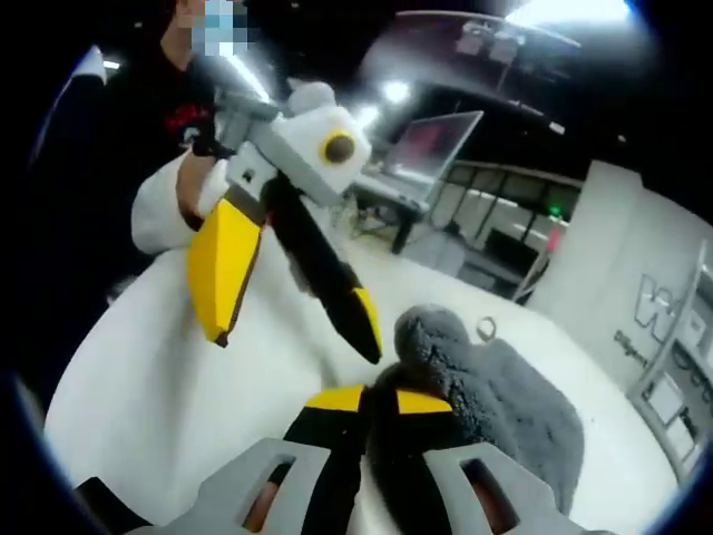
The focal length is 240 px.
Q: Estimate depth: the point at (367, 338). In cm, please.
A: 15.7 centimeters
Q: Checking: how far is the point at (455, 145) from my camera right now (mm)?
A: 396 millimeters
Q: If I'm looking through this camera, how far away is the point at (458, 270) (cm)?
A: 201.7 centimeters
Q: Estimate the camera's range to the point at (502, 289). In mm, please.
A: 2273 millimeters
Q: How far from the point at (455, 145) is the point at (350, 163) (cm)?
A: 35.0 centimeters
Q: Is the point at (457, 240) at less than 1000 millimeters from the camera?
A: no
